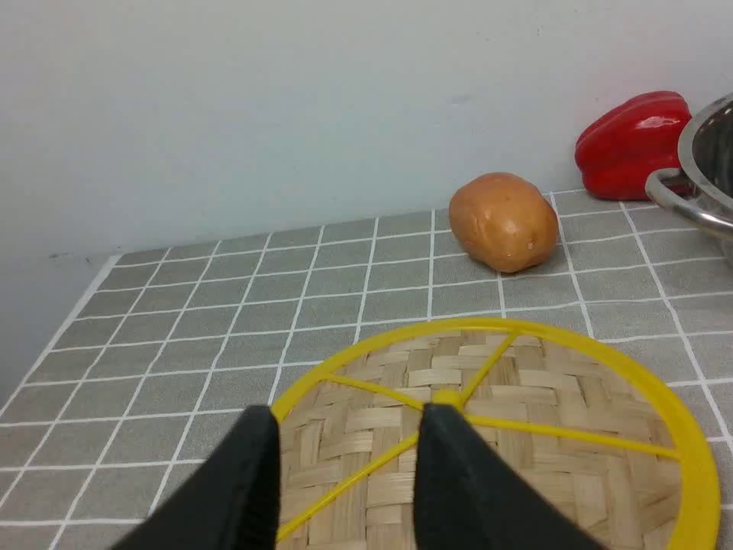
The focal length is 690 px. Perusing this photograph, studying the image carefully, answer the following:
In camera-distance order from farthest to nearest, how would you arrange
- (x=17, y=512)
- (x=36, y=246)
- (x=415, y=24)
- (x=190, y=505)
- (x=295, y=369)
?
1. (x=36, y=246)
2. (x=415, y=24)
3. (x=295, y=369)
4. (x=17, y=512)
5. (x=190, y=505)

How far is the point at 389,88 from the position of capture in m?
0.54

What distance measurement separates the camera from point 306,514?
301mm

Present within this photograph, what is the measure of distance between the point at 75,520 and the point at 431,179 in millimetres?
374

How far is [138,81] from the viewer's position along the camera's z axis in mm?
549

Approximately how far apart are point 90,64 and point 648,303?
44.7 centimetres

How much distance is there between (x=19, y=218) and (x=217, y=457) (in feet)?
2.03

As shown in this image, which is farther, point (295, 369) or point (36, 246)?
point (36, 246)

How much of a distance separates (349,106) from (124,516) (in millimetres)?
348

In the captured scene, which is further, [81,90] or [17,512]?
[81,90]

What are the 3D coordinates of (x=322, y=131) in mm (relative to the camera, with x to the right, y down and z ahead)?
(-36, -118, 566)

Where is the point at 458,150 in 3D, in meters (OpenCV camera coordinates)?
(0.075, -0.101, 0.569)

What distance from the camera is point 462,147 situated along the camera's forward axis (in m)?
0.57

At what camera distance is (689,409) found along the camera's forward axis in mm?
346

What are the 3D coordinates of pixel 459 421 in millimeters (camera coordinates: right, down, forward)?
(14, 23, 108)

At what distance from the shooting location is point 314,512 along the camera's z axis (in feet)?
0.98

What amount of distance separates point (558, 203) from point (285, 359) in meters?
0.26

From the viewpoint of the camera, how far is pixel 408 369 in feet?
1.21

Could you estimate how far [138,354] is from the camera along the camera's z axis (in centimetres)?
48.0

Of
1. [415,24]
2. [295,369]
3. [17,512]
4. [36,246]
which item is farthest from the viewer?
[36,246]

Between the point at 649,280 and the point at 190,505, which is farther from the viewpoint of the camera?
the point at 649,280

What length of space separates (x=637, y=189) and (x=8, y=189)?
20.83 inches

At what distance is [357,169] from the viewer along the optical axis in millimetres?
583
